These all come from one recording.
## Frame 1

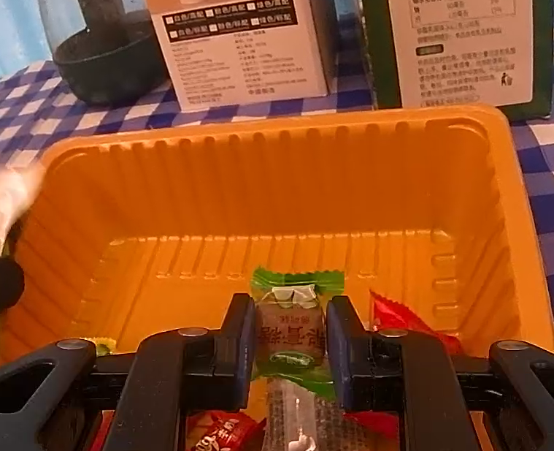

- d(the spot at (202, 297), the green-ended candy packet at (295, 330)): 0.178 m.
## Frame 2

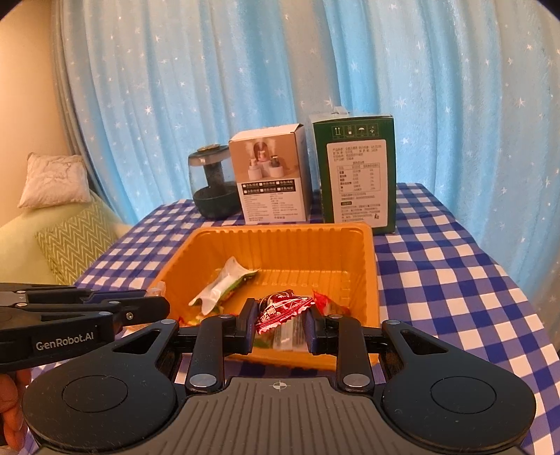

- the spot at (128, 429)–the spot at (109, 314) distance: 0.089 m.
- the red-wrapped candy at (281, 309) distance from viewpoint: 0.123 m.
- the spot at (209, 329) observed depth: 0.084 m.
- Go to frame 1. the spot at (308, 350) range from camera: 0.133 m.
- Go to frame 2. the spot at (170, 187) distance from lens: 1.050 m.
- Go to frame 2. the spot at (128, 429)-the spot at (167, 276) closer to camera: The spot at (128, 429).
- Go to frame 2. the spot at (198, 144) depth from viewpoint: 0.891 m.
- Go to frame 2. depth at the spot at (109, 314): 0.107 m.
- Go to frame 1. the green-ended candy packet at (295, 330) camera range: 0.133 m.
